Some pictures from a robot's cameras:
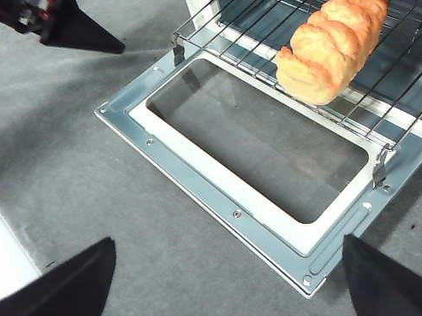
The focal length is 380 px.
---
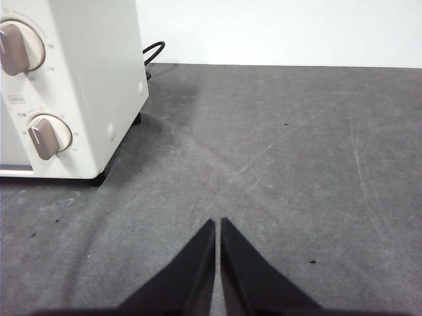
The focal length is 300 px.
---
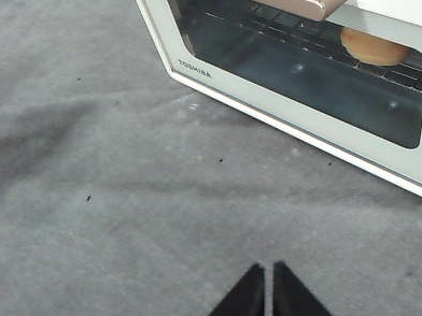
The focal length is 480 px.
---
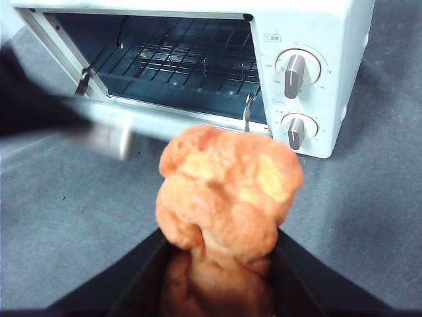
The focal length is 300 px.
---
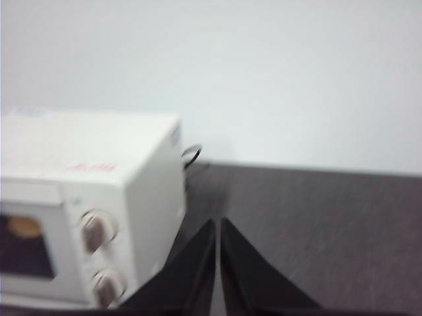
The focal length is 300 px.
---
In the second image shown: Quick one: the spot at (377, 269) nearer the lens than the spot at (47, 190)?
yes
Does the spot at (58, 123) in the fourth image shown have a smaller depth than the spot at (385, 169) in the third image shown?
yes
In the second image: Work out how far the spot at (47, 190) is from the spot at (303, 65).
57.1 cm
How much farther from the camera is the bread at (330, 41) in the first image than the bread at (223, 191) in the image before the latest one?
21.1 cm
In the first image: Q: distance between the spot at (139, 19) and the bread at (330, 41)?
35.8 cm
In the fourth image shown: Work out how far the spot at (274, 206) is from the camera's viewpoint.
9.7 cm
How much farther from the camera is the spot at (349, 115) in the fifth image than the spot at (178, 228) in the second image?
38.9 cm
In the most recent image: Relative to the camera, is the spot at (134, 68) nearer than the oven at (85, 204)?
no
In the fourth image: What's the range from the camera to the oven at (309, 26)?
20.4 cm
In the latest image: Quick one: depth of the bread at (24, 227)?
33.9 cm
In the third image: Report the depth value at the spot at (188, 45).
45.6 cm
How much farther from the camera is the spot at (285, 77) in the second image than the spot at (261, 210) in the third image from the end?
21.1 cm
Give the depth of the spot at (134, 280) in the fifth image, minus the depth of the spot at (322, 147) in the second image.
-7.6 cm
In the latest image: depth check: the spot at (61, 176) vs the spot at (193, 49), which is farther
the spot at (193, 49)
